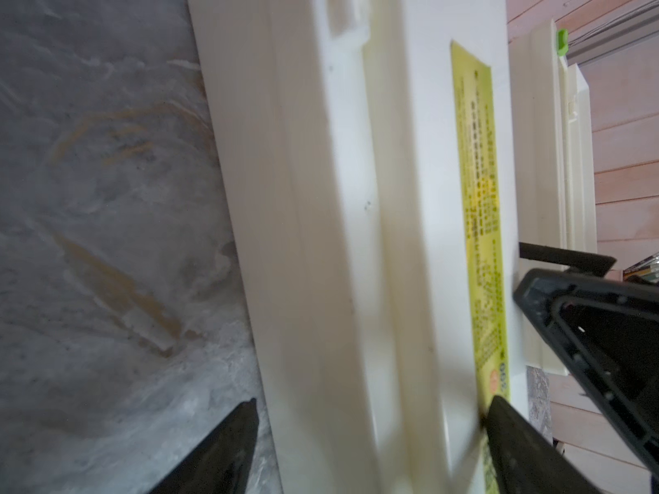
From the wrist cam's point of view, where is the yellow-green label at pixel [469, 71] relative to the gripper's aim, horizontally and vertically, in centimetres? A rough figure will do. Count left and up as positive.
[-3, 10]
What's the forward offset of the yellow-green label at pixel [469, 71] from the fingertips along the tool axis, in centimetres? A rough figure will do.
4
